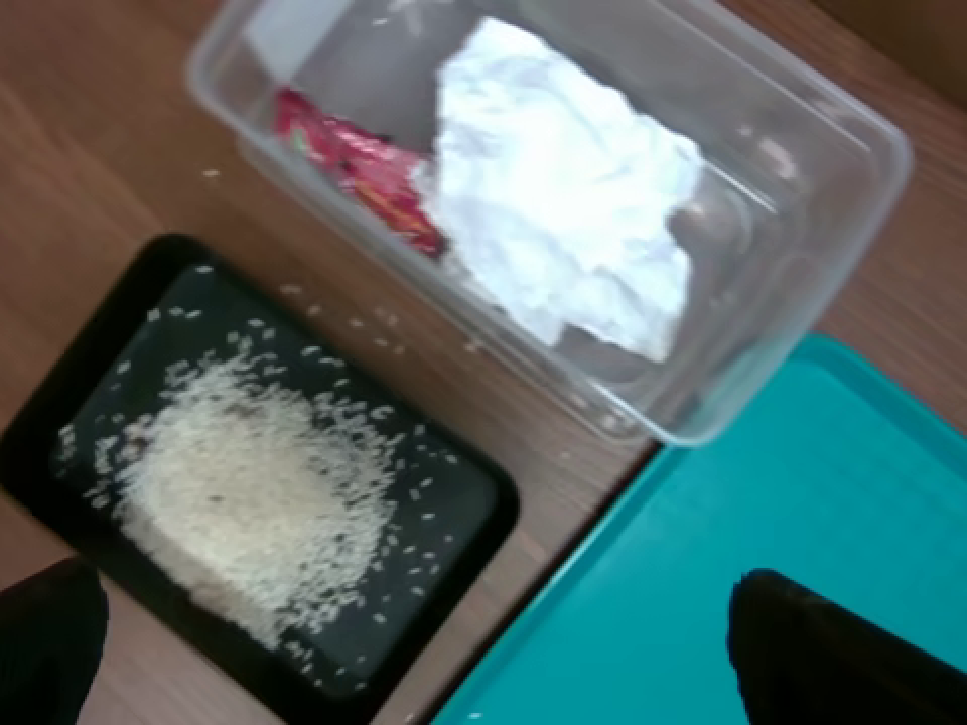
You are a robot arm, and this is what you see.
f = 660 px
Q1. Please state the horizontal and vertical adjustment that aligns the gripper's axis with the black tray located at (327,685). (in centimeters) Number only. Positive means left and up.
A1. [5.8, -28.0]

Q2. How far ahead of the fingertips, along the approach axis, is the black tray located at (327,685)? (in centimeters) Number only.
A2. 20.1

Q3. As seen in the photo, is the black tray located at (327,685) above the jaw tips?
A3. no

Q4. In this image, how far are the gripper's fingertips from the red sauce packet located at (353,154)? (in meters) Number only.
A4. 0.351

